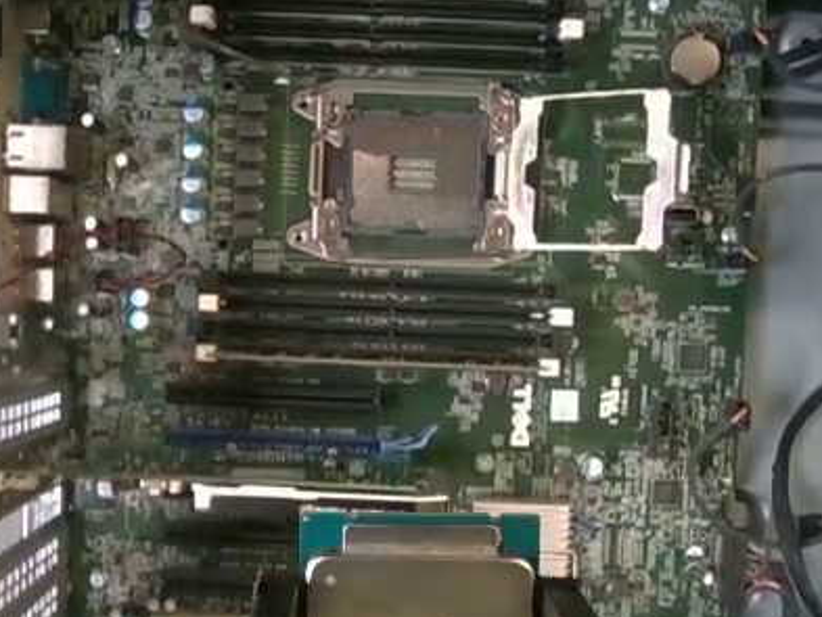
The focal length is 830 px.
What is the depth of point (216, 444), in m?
0.35
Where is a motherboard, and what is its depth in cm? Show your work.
Location: (406, 256)
Edge pixels: (61, 310), (743, 310)
Size in pixels = 743 − 61 = 682 px
Real size ≈ 29.0 cm
Depth = focal length × real size / size in pixels = 830 × 29.0 / 682 = 35.3 cm
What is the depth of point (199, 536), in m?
0.35
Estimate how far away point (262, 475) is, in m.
0.29
